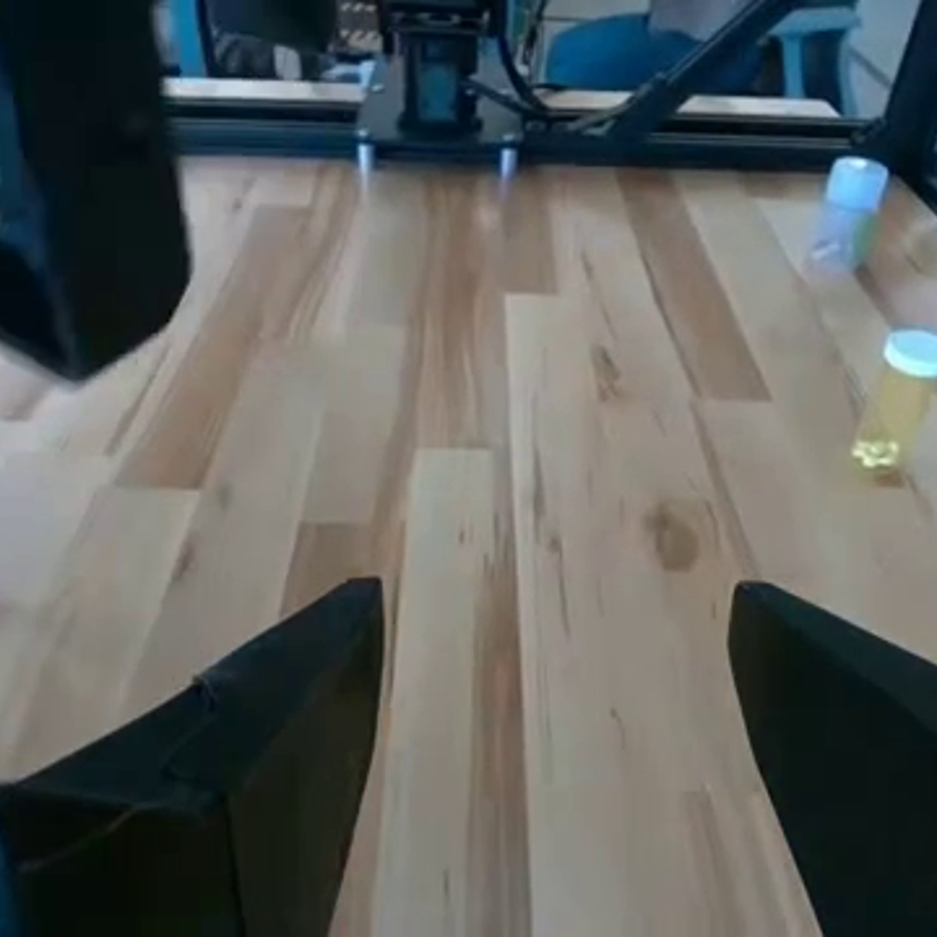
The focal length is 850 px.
<question>Moving 40 centimeters along the pointing direction, do the gripper's fingertips overshoot the yellow bottle at column 917, row 350? Answer yes or no.</question>
<answer>Yes</answer>
<question>hey, is the yellow bottle at column 917, row 350 to the right of the gripper right now? Answer yes or no.</question>
<answer>Yes</answer>
